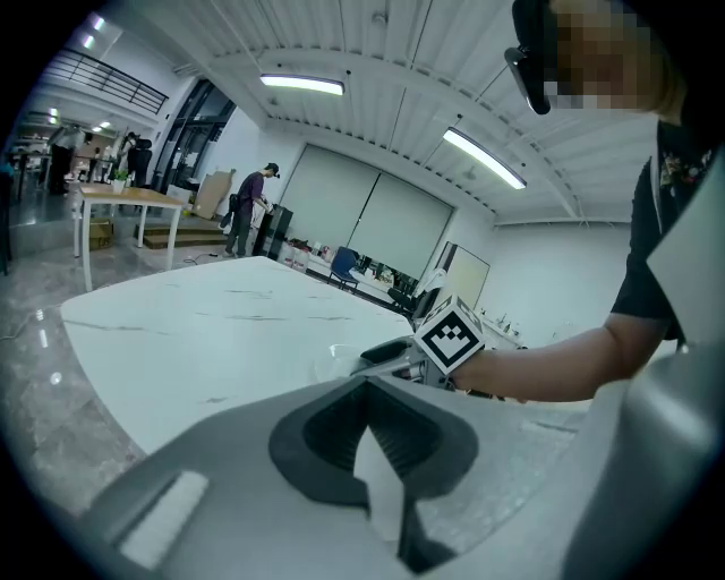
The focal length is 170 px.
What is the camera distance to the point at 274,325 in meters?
0.33

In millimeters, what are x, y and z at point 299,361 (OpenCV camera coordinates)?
(-110, 123, 267)

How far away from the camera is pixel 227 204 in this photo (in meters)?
3.13

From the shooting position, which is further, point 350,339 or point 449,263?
point 449,263

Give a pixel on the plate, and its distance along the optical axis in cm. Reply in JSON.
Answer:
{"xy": [335, 352], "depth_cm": 32.9}

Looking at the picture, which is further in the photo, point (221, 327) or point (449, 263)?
point (449, 263)

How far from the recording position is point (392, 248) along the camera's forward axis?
12.001 ft

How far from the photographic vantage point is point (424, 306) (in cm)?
342.1

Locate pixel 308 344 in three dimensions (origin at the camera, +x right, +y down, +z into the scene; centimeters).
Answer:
(-11.1, 11.0, 32.0)

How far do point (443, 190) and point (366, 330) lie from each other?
3727 mm

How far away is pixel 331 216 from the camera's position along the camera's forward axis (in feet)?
11.45

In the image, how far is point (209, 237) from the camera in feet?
7.99

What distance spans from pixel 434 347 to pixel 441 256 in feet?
12.09

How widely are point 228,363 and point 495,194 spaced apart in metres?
3.94

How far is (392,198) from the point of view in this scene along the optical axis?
3.36 meters

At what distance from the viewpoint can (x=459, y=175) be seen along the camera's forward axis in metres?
2.56

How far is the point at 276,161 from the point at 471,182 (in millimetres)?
4009
